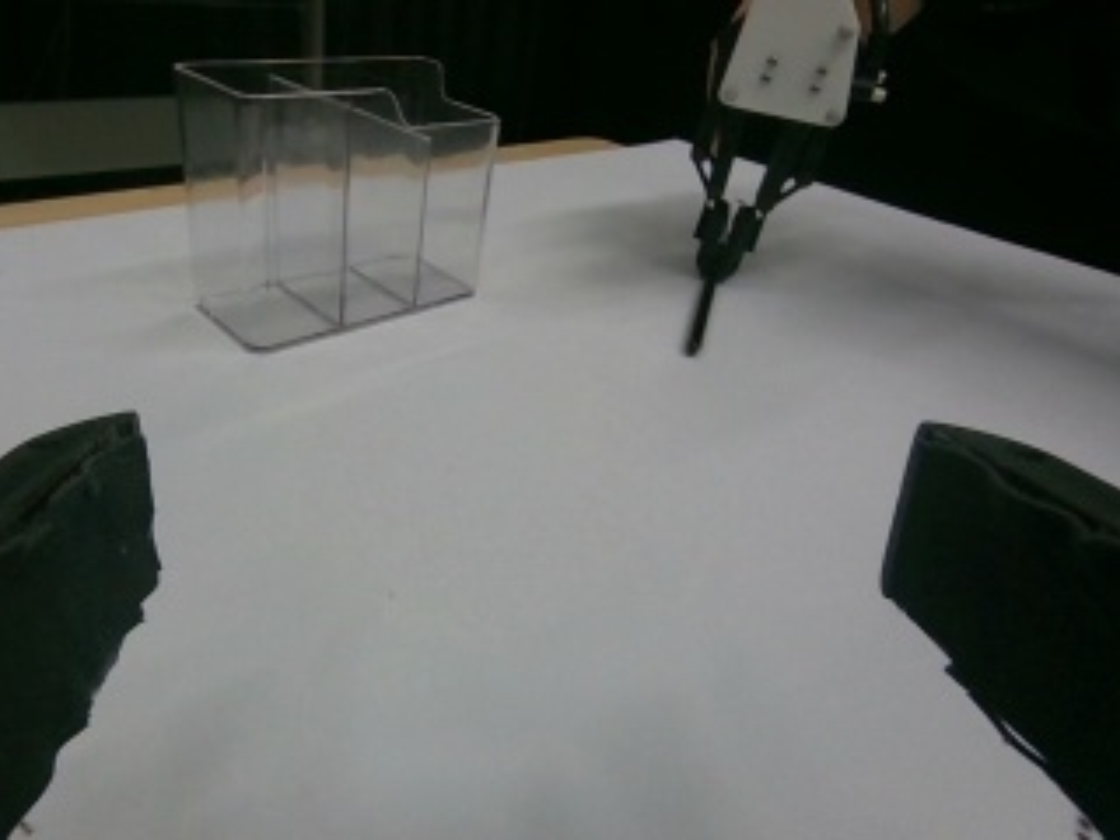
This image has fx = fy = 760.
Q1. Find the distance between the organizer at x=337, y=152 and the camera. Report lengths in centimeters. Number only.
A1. 29.2

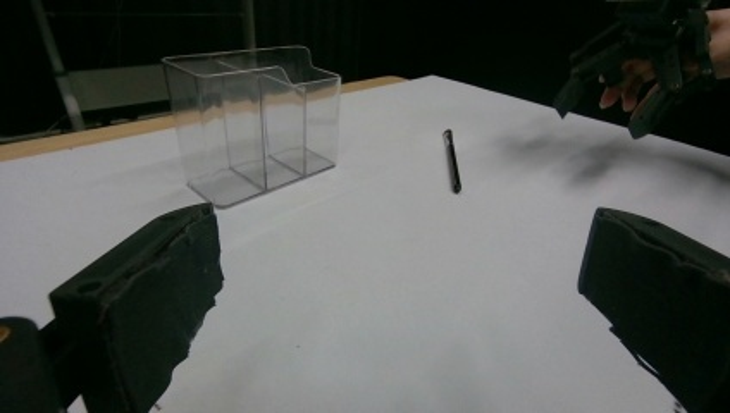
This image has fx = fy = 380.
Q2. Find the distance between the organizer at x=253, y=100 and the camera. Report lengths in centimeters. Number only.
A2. 26.9

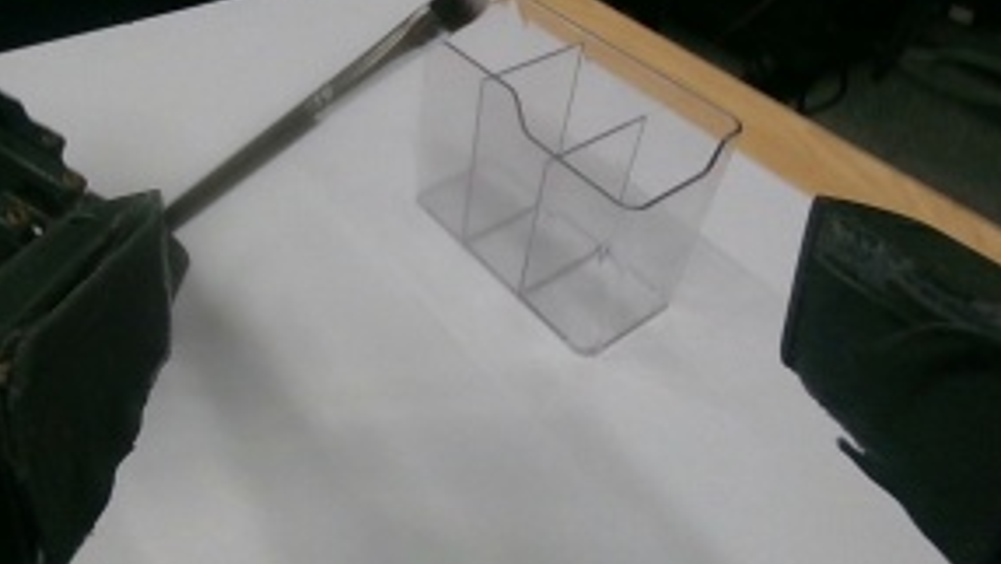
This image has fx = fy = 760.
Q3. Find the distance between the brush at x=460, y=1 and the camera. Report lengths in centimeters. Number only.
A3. 17.8

